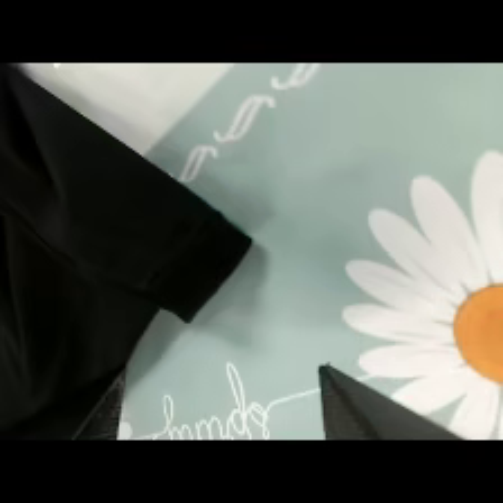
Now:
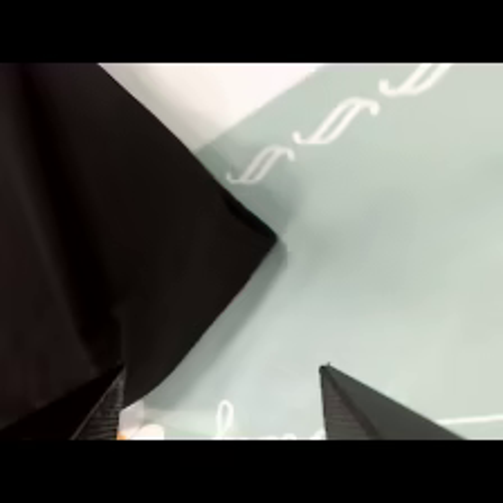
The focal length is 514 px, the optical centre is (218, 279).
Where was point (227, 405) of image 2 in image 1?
[173, 398]
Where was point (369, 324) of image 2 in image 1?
[252, 316]
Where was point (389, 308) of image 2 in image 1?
[262, 302]
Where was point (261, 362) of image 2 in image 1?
[189, 358]
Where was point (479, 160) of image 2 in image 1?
[290, 181]
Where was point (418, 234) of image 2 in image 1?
[267, 241]
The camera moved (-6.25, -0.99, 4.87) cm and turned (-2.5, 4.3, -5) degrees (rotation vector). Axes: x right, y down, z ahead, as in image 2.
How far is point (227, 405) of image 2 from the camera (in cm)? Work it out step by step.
Match in image 1: (173, 398)
Lens distortion: small
With the camera's turn undone = (173, 398) rotated by (2.5, -4.3, 5) degrees = (125, 370)
Disparity in x = 125 − 227 = -102 px
Pixels from centre = 125 − 218 = -93 px
Depth = (focal length × move right − pixels from centre × move ahead) ÷ disparity = (514 × (-6.25) − (-93) × 4.87) ÷ (-102) = (-3212.5 − (-452.91)) ÷ (-102) = -2759.59 ÷ (-102) = 27.1 cm
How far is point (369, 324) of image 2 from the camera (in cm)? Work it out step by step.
Match in image 1: (252, 316)
Lens distortion: small
With the camera's turn undone = (252, 316) rotated by (2.5, -4.3, 5) degrees = (211, 295)
Disparity in x = 211 − 369 = -158 px
Pixels from centre = 211 − 218 = -7 px
Depth = (focal length × move right − pixels from centre × move ahead) ÷ disparity = (514 × (-6.25) − (-7) × 4.87) ÷ (-158) = (-3212.5 − (-34.09)) ÷ (-158) = -3178.41 ÷ (-158) = 20.1 cm
